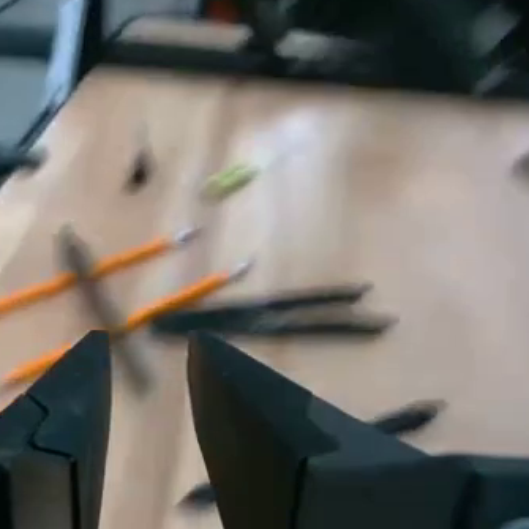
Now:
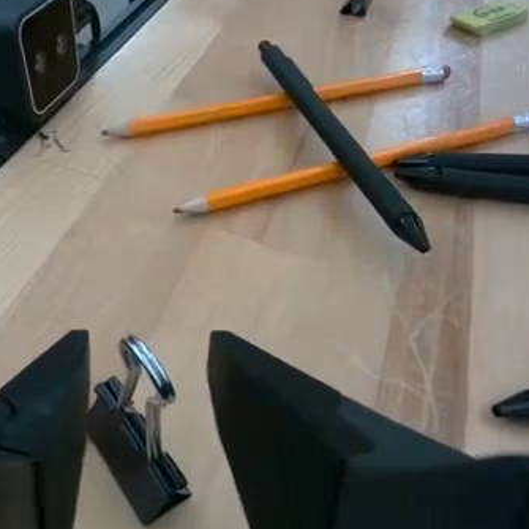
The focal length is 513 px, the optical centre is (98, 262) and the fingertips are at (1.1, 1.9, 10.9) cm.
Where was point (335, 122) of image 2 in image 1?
[108, 291]
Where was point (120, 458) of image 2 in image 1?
out of view
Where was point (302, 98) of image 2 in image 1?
[87, 274]
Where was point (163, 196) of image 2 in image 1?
out of view
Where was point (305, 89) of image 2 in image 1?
[89, 265]
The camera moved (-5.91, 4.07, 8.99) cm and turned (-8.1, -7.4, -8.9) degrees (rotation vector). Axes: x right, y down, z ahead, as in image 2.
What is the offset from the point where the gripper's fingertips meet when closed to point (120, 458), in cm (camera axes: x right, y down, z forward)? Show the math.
In image 1: out of view, so can't triangulate
Depth ≈ 13.3 cm
Right of the camera = (x − centre x) × depth ÷ focal length = (120 − 98) × 13.3 ÷ 513 = 0.6 cm
Down from the camera = (y − centre y) × depth ÷ focal length = (458 − 262) × 13.3 ÷ 513 = 5.1 cm
Offset = (right, down, depth) − fingertips = (0.6, 5.1, 13.3) − (1.1, 1.9, 10.9) = (-0.5, 3.2, 2.4) cm
If I closed now, would that point be between the fingertips? no
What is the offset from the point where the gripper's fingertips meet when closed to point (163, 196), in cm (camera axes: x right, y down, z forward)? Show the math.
In image 1: out of view, so can't triangulate
Depth ≈ 20.8 cm
Right of the camera = (x − centre x) × depth ÷ focal length = (163 − 98) × 20.8 ÷ 513 = 2.6 cm
Down from the camera = (y − centre y) × depth ÷ focal length = (196 − 262) × 20.8 ÷ 513 = -2.7 cm
Offset = (right, down, depth) − fingertips = (2.6, -2.7, 20.8) − (1.1, 1.9, 10.9) = (1.5, -4.6, 9.9) cm
If I closed now, would that point be between the fingertips? no
